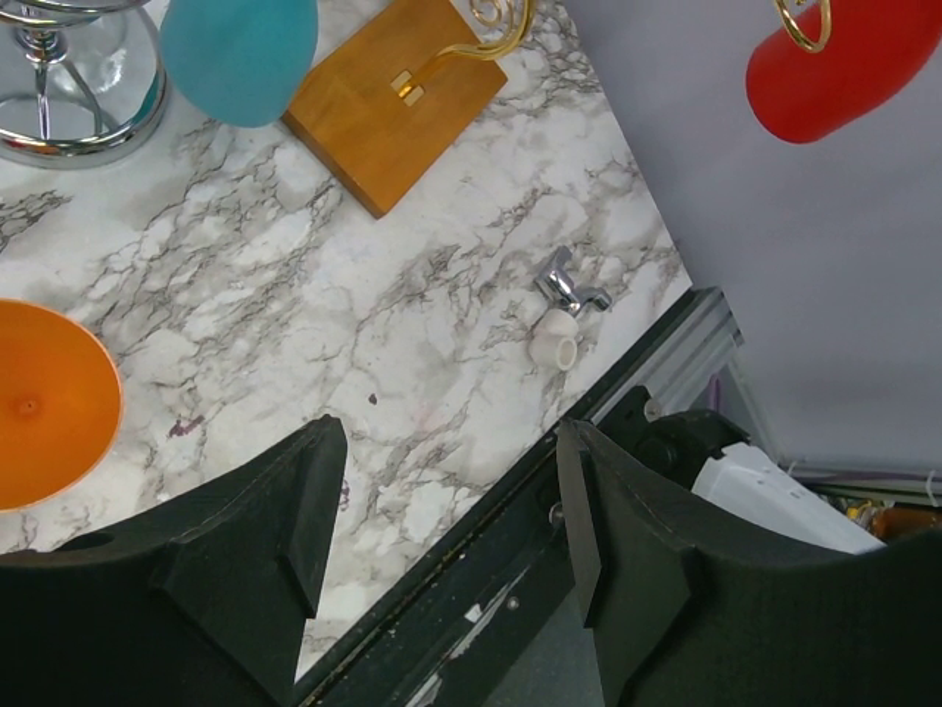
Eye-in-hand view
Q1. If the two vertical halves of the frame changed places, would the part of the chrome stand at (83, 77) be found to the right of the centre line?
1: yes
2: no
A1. 1

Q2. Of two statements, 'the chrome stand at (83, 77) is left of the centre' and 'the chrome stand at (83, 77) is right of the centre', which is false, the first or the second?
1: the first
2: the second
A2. 2

